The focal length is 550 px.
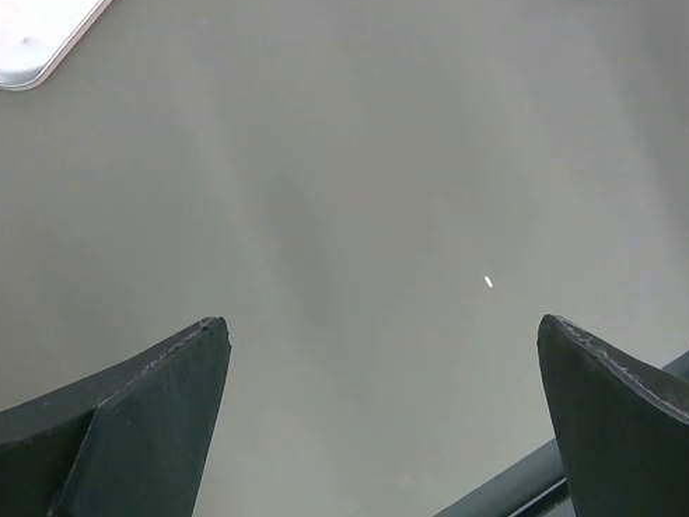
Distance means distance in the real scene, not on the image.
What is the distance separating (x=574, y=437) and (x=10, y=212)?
296 millimetres

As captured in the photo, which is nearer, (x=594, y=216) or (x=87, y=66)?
(x=87, y=66)

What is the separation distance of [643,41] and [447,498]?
0.371 m

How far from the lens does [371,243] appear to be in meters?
0.345

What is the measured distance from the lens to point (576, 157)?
388 mm

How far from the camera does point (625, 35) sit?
408 millimetres

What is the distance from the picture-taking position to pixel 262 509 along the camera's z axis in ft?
1.039

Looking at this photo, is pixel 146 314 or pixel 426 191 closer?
pixel 146 314

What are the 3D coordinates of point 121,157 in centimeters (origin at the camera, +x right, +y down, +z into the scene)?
(-12.4, -5.6, 31.2)

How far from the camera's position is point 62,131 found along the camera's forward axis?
1.003 feet

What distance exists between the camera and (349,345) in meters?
0.336

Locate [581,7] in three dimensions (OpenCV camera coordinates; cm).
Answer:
(17.9, -18.9, 40.0)

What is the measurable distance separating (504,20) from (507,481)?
32.0 cm

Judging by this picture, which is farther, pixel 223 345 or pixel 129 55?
pixel 129 55

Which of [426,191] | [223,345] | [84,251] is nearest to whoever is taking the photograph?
[223,345]

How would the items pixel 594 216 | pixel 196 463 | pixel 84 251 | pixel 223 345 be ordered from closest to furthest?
pixel 196 463 < pixel 223 345 < pixel 84 251 < pixel 594 216

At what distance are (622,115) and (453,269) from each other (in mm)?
187

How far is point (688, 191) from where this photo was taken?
16.25 inches

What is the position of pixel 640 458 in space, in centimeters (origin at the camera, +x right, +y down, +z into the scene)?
(4.8, 3.3, 8.6)

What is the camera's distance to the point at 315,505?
324 millimetres

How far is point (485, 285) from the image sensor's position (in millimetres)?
362

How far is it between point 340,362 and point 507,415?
12.2cm

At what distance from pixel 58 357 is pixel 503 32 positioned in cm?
34.9
